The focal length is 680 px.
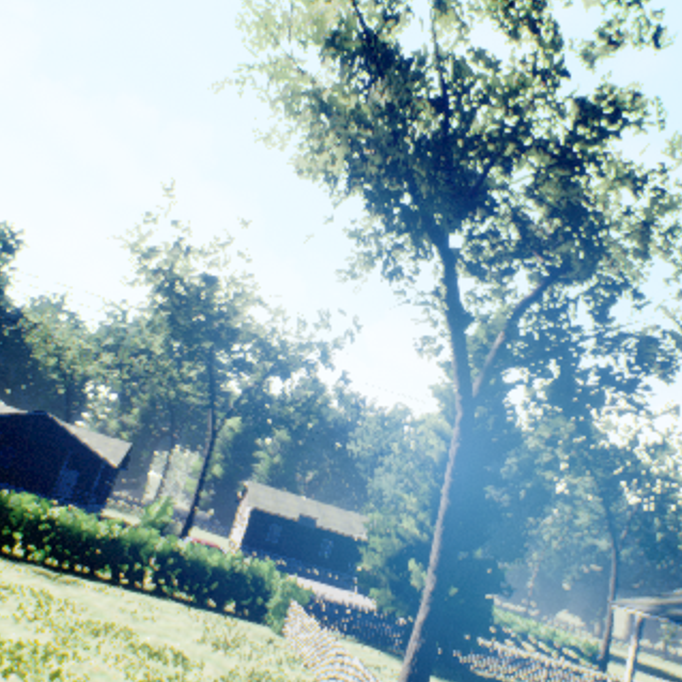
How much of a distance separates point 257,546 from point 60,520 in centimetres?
3577

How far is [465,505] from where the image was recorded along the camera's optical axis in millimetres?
30533

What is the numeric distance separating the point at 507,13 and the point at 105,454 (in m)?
49.1

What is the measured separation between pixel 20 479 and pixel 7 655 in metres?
44.6

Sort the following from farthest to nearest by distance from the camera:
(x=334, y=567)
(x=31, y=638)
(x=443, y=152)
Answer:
1. (x=334, y=567)
2. (x=443, y=152)
3. (x=31, y=638)

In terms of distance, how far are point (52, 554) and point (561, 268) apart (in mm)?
21573

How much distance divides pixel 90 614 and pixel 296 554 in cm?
4327

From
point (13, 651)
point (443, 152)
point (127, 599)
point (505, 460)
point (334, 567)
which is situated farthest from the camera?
point (505, 460)

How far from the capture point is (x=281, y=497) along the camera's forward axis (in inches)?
2560

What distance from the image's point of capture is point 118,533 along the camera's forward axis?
1079 inches

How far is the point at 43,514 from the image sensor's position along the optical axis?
2674cm

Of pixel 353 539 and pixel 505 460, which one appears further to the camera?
pixel 505 460

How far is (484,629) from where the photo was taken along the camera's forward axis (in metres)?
28.9

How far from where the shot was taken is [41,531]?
88.2 ft

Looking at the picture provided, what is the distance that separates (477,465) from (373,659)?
934cm

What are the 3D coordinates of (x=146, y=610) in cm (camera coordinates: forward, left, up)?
(2283, 646, -905)

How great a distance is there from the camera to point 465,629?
29.3 m

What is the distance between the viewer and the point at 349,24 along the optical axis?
19602mm

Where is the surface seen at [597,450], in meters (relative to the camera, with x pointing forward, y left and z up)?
(52.50, -20.16, -8.61)

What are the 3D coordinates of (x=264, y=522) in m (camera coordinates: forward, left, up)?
(61.10, 6.79, -16.40)

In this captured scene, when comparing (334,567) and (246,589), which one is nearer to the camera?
(246,589)

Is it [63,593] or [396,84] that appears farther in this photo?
[63,593]

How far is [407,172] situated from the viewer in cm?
1946
